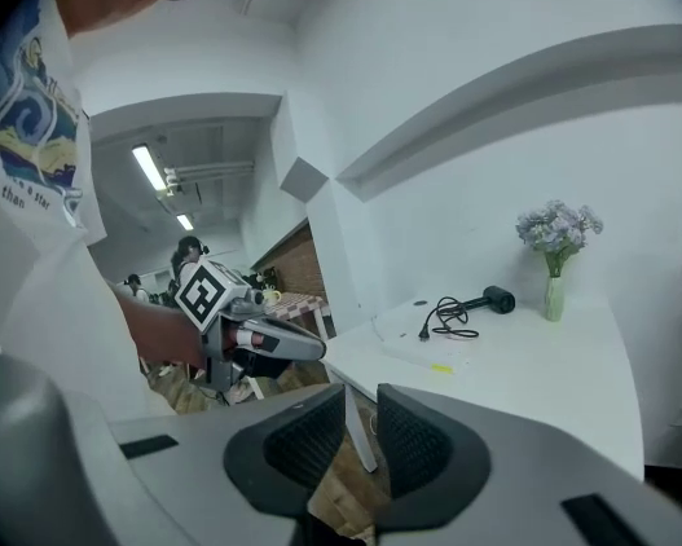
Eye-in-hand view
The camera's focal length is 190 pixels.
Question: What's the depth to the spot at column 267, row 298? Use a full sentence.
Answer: From the viewpoint of this photo, the spot at column 267, row 298 is 193.0cm away.

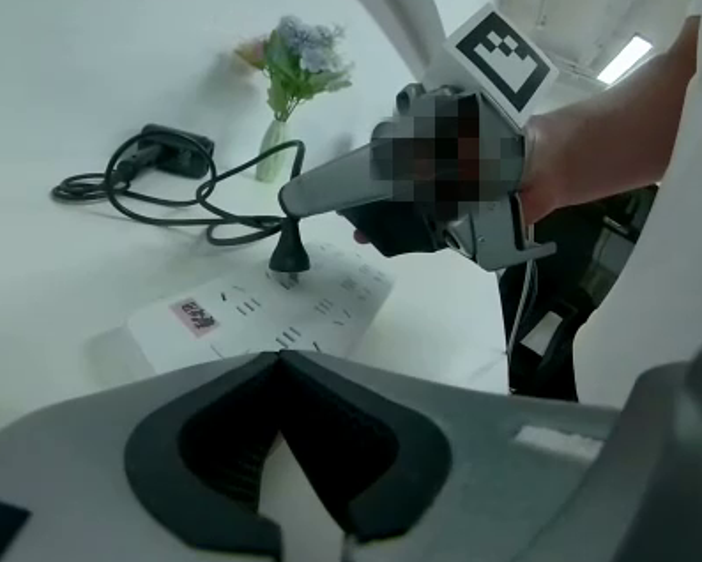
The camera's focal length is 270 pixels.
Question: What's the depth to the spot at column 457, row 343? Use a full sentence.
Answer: From the viewpoint of this photo, the spot at column 457, row 343 is 27.8cm away.

